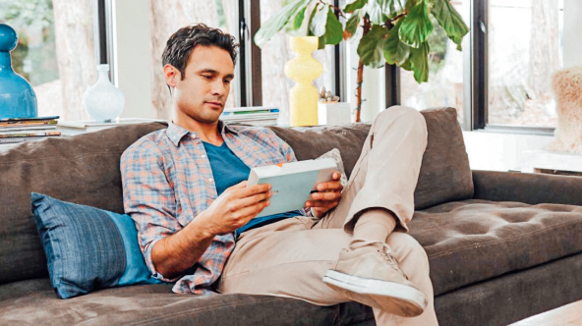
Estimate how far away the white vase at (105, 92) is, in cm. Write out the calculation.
Edge pixels: (104, 64), (104, 122)
Physical size ≈ 23.8 cm
Apparent size = 122 - 64 = 58 px
Focal length ≈ 700 px
Depth = focal length × physical size / apparent size = 700 × 23.8 / 58 = 287.2 cm
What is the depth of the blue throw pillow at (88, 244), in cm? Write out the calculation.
Edge pixels: (50, 280), (160, 281)
Physical size ≈ 28.5 cm
Apparent size = √((160 - 50)² + (281 - 280)²) = 110 px
Depth = focal length × physical size / apparent size = 700 × 28.5 / 110 = 181.4 cm
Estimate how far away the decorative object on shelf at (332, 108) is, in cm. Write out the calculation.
Edge pixels: (323, 86), (323, 125)
Physical size ≈ 22.4 cm
Apparent size = 125 - 86 = 39 px
Depth = focal length × physical size / apparent size = 700 × 22.4 / 39 = 402.1 cm
